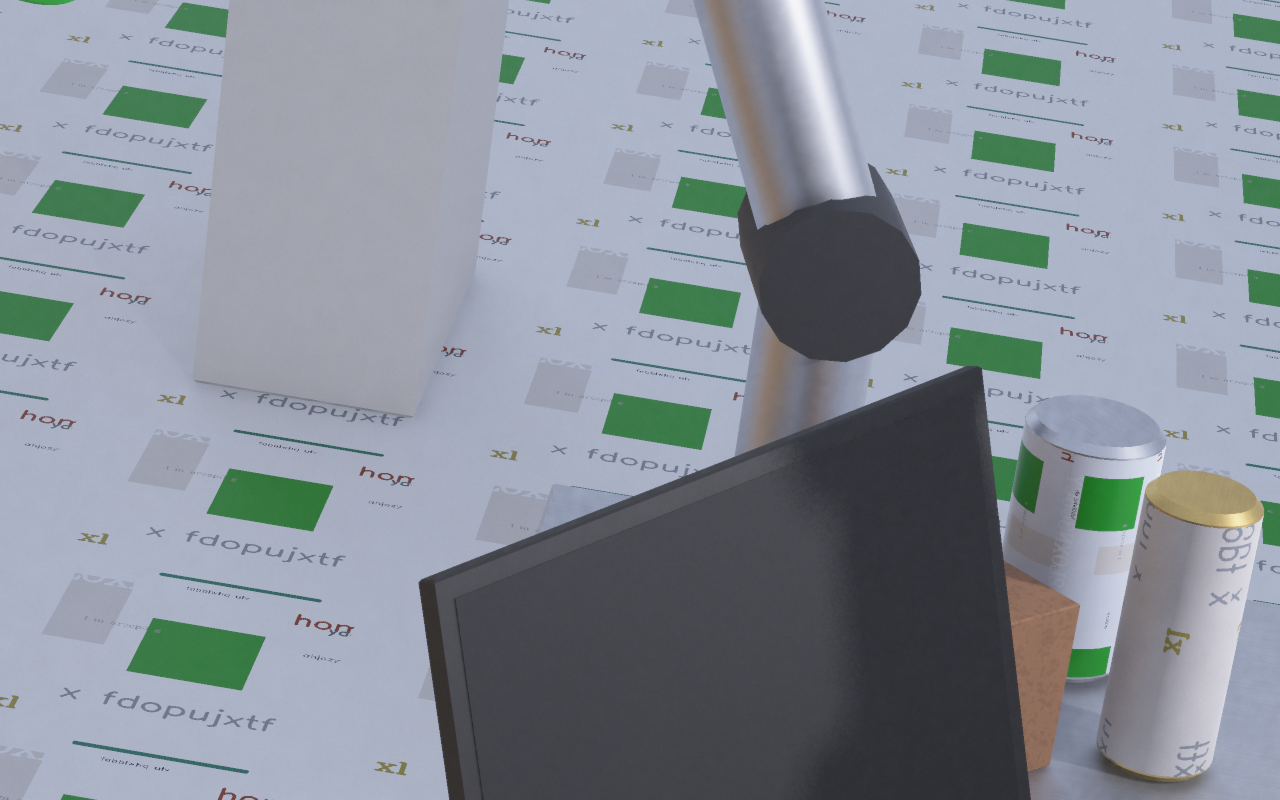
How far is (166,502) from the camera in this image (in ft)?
13.199

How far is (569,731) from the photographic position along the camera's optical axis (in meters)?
1.566

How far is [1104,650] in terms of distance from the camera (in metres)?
1.971

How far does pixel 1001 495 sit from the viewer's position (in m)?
4.296

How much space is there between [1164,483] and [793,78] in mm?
248

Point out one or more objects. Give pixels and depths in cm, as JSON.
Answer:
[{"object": "can", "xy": [1179, 625], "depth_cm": 186.1}]

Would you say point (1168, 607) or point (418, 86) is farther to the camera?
point (418, 86)

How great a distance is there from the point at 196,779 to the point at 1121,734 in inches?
69.17

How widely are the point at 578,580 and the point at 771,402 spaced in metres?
0.428

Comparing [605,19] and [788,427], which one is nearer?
[788,427]

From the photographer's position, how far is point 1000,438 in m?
4.431

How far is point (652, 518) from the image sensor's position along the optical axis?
5.250 ft

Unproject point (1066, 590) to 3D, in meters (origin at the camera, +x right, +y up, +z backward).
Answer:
(0.198, -0.088, -1.952)

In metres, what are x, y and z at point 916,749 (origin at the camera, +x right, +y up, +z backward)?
(0.114, -0.144, -1.734)

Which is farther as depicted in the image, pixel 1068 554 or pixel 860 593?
pixel 1068 554

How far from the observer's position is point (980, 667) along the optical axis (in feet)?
5.796

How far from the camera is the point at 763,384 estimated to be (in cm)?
198.4

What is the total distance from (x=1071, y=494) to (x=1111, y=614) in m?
0.067
